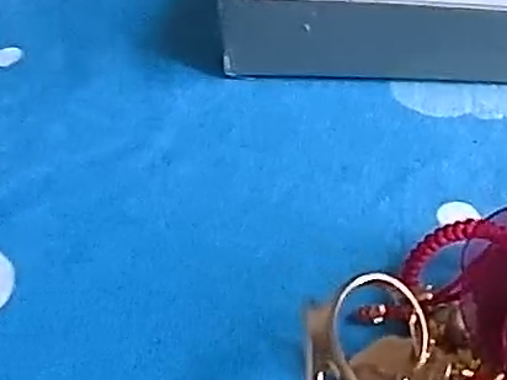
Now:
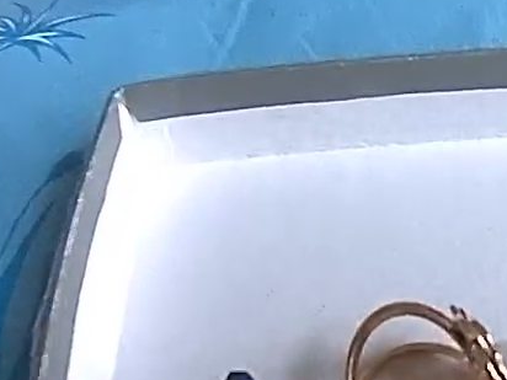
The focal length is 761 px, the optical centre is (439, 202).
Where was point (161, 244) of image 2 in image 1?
out of view
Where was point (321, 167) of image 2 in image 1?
out of view
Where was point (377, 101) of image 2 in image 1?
out of view
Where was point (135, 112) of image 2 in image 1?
out of view
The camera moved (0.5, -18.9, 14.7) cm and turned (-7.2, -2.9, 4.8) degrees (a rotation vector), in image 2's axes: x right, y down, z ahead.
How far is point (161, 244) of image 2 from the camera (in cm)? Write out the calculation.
Same point in image 1: out of view, so can't triangulate
Estimated depth ≈ 19.7 cm
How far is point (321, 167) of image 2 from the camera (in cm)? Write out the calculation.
Same point in image 1: out of view, so can't triangulate
Estimated depth ≈ 21.4 cm
